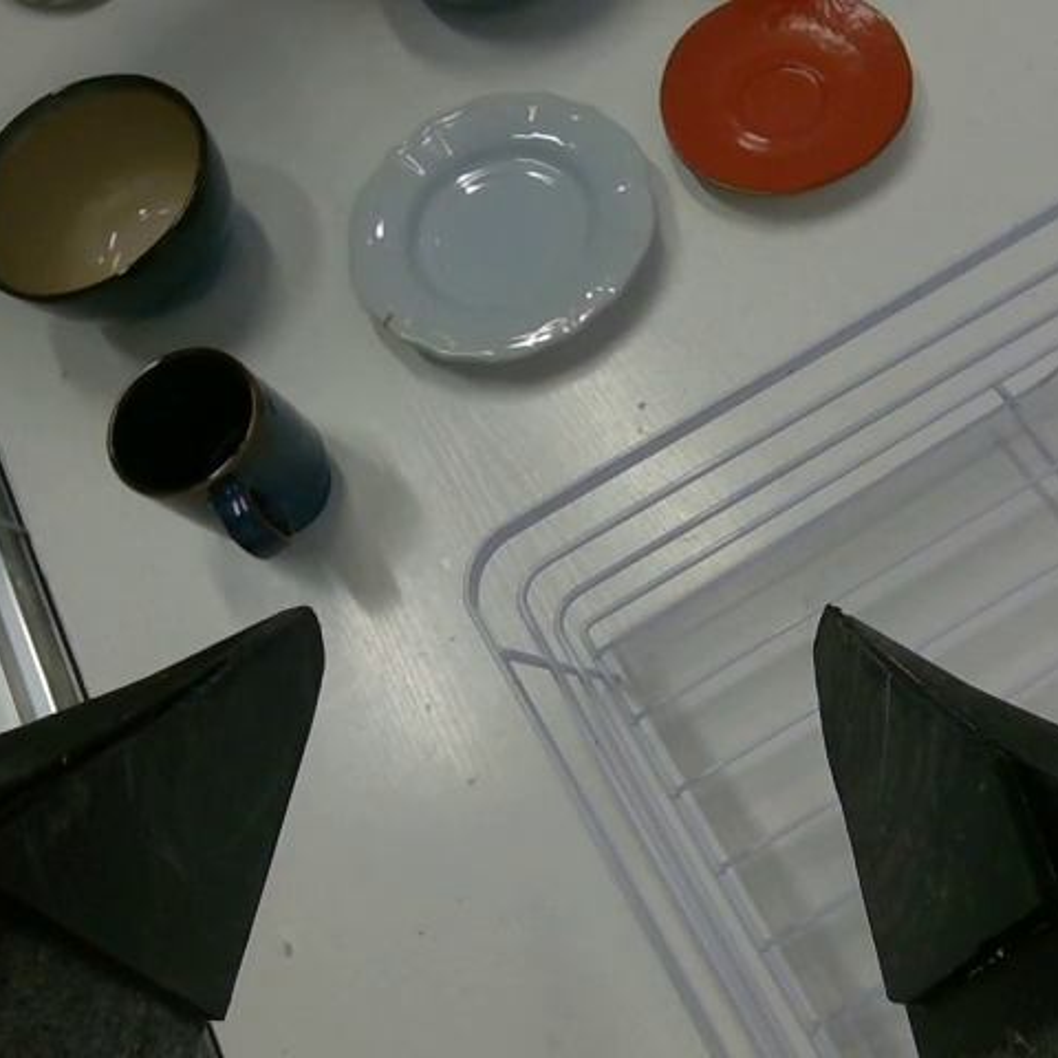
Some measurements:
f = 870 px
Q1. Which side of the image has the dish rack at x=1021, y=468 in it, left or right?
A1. right

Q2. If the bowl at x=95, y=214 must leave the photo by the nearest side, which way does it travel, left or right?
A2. left

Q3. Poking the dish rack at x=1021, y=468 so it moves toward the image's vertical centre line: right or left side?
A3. right

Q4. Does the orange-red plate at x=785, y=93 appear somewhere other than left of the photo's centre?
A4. yes

